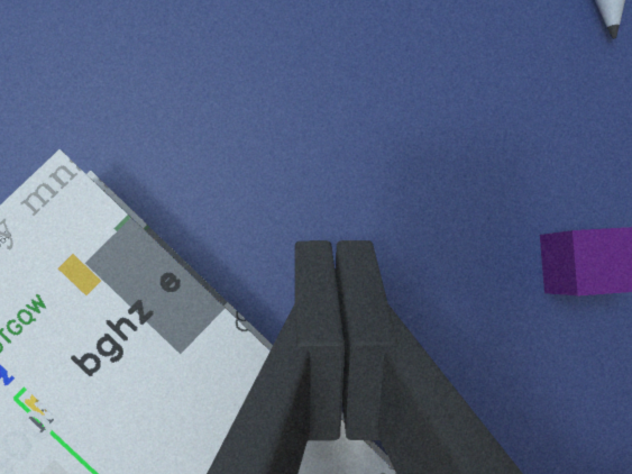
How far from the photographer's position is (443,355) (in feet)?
0.589

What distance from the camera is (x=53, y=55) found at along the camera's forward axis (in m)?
0.170

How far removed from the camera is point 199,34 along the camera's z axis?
0.577 ft

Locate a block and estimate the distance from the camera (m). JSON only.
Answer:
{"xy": [589, 262], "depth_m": 0.168}

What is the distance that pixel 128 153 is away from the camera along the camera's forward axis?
17.1cm

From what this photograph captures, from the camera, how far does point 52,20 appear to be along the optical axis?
170 mm

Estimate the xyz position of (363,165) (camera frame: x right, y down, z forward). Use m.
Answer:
(0.014, -0.022, 0.180)

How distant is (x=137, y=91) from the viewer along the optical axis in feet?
0.566

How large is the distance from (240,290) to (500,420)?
8.8cm

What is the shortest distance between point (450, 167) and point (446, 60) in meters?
0.034

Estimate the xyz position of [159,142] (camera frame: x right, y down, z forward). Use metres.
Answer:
(-0.046, -0.028, 0.172)

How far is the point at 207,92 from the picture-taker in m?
0.175

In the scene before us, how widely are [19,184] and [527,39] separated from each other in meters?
0.160

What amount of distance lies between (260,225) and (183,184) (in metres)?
0.025

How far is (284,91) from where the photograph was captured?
7.01 inches
